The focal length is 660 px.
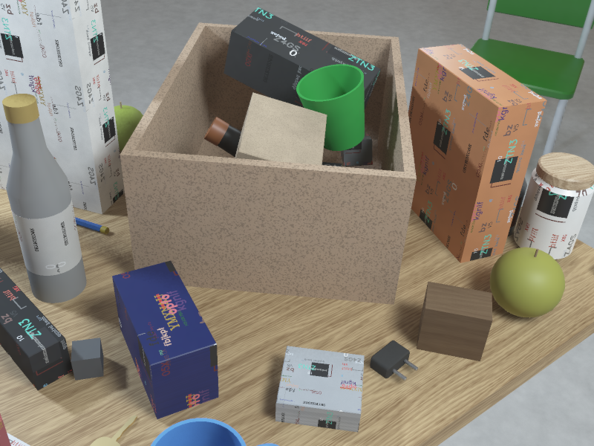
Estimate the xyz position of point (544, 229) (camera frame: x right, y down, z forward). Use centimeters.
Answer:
(30.4, 0.8, 80.9)

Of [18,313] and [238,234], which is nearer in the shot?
[18,313]

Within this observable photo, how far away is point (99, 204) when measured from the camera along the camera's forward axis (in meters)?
0.863

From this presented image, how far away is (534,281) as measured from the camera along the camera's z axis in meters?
0.704

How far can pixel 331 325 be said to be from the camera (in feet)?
2.377

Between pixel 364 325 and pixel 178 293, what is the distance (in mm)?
211

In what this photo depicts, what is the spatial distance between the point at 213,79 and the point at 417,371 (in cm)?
57.7

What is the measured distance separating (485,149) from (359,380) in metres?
0.295

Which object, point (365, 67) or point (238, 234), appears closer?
point (238, 234)

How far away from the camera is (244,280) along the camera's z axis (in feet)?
2.474

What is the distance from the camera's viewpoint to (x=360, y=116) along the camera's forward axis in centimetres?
78.6

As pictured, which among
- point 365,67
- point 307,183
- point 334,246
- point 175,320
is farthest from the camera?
point 365,67

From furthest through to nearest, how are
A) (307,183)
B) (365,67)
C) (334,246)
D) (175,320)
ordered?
(365,67)
(334,246)
(307,183)
(175,320)

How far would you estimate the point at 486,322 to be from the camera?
66.1 cm

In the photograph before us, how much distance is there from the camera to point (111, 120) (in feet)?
2.765

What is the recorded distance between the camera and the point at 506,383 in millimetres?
672

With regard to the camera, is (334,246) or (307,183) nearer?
(307,183)

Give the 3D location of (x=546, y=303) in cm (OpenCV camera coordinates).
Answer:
(26.8, 8.7, 71.0)

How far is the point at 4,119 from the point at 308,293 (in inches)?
17.53

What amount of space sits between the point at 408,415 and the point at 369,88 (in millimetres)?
437

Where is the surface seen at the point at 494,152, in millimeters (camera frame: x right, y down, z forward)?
(220, -78, 735)

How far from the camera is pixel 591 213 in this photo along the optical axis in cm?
259.0

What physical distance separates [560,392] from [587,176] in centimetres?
126.4
